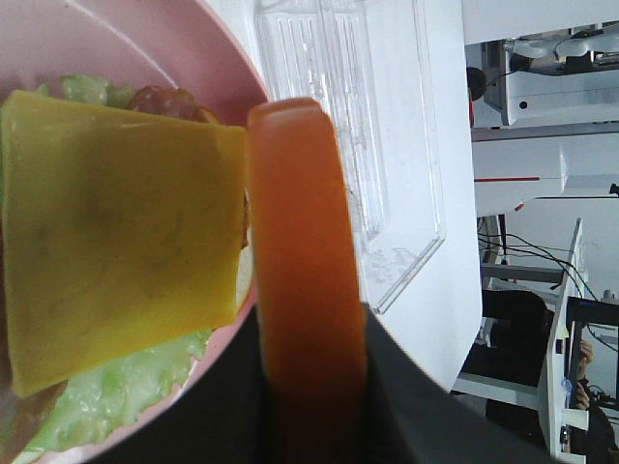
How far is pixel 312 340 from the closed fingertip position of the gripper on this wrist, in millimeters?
44

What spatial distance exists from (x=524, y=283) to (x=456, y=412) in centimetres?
243.6

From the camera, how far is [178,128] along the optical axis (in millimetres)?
168

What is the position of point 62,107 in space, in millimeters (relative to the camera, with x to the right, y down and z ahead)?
(-70, -30, 138)

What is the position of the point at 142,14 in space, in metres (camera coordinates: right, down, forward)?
(-0.063, -0.075, 0.184)

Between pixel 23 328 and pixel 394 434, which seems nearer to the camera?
pixel 394 434

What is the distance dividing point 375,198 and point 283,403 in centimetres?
31.8

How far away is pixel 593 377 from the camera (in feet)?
7.467

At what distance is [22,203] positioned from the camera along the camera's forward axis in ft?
0.434

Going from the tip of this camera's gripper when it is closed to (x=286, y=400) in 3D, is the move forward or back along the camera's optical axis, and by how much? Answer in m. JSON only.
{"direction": "back", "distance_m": 0.043}

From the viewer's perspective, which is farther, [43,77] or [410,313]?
[410,313]

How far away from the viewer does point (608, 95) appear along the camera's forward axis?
2.519 m

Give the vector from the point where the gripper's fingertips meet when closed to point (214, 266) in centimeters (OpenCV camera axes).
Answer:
(-3.6, -1.0, 6.3)

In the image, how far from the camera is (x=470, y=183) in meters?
0.620

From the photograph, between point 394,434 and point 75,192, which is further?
point 75,192

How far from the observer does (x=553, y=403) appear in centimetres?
160.2

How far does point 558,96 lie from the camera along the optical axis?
2.635 m

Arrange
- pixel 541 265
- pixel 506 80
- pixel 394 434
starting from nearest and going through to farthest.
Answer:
pixel 394 434
pixel 541 265
pixel 506 80

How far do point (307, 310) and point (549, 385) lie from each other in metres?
1.806

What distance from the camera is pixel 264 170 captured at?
8.3 centimetres

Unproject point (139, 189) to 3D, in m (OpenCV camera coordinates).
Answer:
(-0.055, -0.007, 0.158)

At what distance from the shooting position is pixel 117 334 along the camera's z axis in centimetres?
15.4

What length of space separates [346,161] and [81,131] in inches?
8.80

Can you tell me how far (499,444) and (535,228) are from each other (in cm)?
323.0

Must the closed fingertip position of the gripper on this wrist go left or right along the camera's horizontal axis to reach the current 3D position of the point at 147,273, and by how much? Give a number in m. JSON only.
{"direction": "left", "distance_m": 0.054}

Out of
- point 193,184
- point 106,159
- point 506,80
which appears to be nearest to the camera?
point 106,159

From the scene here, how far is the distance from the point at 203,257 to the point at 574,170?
5.582 ft
